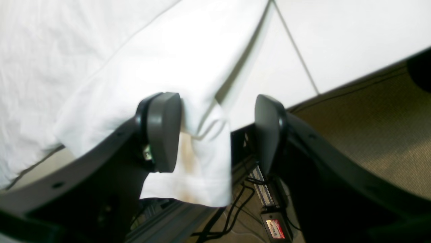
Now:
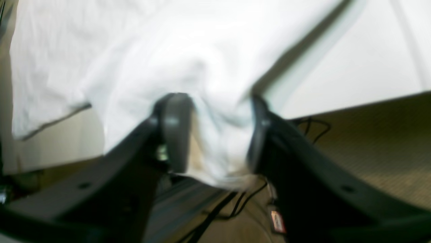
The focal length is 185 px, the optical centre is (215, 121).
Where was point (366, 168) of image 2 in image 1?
hidden
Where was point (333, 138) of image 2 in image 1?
hidden
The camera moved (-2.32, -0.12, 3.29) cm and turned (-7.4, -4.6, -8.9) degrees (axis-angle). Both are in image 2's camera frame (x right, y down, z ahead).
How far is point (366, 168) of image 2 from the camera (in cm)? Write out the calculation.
Same point in image 1: hidden, so can't triangulate
Estimated depth ≈ 67.3 cm
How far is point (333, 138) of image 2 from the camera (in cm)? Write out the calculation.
Same point in image 1: hidden, so can't triangulate
Estimated depth ≈ 71.8 cm
